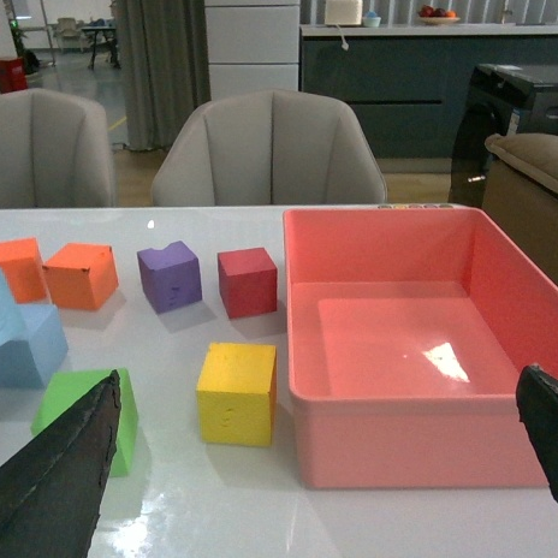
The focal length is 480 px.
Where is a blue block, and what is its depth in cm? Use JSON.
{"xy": [25, 362], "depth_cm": 45.3}
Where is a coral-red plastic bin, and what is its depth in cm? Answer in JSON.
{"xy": [421, 312], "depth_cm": 57.5}
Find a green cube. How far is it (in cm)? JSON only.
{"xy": [69, 386], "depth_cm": 38.1}
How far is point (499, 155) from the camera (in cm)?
159.1
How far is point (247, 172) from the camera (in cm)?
106.5
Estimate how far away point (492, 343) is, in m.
0.522
